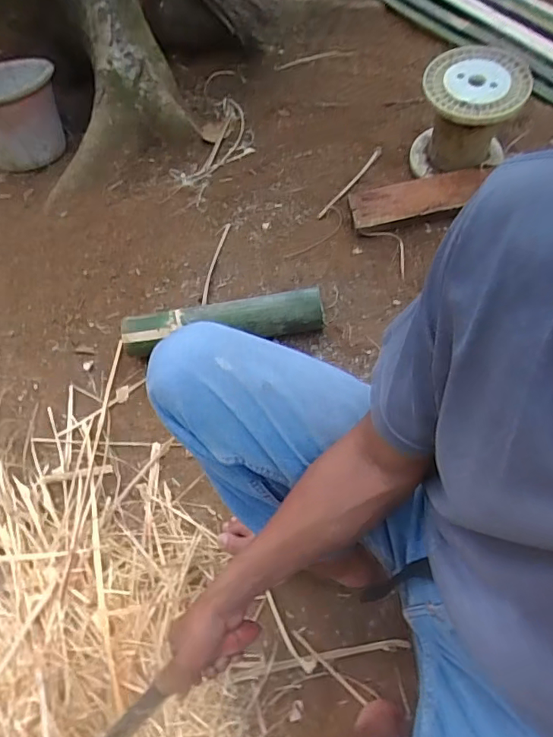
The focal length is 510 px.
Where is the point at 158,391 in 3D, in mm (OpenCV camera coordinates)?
(-114, 22, 496)

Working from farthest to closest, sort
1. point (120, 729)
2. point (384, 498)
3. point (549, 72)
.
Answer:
1. point (549, 72)
2. point (120, 729)
3. point (384, 498)

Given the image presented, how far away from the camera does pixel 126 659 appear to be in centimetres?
69.4

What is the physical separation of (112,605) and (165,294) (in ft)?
1.993

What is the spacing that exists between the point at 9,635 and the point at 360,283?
839 mm

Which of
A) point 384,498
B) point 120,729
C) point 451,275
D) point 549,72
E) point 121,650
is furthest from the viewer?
point 549,72

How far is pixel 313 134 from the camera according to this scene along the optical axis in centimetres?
130.5

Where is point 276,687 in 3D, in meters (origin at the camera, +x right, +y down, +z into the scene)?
(0.001, 0.444, 0.714)

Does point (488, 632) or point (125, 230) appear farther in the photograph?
point (125, 230)

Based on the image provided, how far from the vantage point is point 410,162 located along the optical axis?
116.3 centimetres

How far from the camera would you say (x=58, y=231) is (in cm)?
118.3

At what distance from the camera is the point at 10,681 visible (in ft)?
2.189

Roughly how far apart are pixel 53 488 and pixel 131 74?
1007mm

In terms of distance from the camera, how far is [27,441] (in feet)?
2.987

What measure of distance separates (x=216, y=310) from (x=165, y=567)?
44.6 centimetres

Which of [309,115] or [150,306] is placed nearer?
[150,306]

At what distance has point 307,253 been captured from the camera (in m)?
1.111

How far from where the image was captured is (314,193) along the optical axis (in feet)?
3.912

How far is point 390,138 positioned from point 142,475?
0.980 metres

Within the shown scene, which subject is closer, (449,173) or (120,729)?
(120,729)

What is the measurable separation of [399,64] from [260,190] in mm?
592

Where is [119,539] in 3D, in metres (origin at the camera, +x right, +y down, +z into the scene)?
(-0.243, 0.264, 0.795)

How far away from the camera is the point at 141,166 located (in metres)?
1.299
